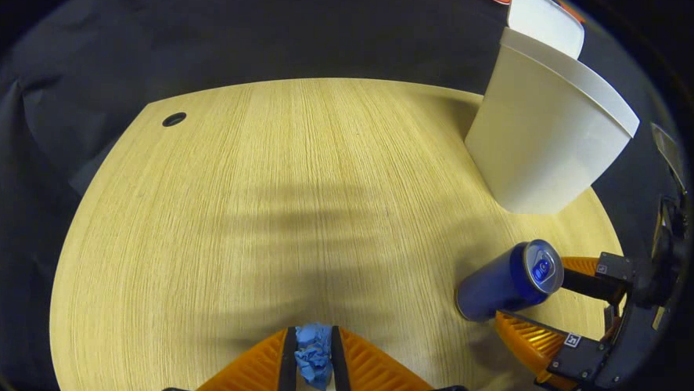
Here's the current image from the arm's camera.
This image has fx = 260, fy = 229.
| the table at (250, 197) depth (from camera) | 269 mm |
| range to pixel (230, 285) | 198 mm |
| camera-to-pixel (221, 204) distance | 258 mm |
| depth of pixel (344, 88) | 491 mm |
